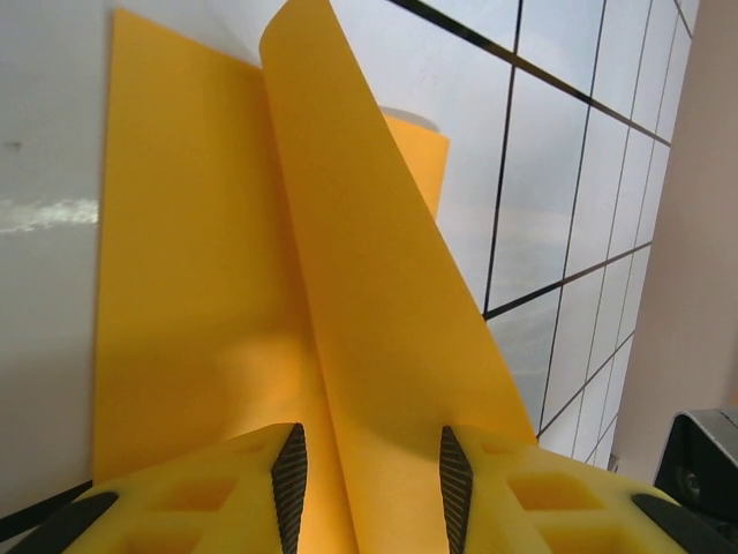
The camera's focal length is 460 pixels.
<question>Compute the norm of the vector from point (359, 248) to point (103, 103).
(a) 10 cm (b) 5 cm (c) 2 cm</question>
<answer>b</answer>
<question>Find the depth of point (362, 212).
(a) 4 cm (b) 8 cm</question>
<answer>b</answer>
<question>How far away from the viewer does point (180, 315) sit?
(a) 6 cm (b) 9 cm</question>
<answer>b</answer>
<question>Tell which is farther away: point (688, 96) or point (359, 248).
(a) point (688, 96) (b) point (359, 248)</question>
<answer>a</answer>
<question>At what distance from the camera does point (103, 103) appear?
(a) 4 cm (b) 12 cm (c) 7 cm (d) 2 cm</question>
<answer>c</answer>
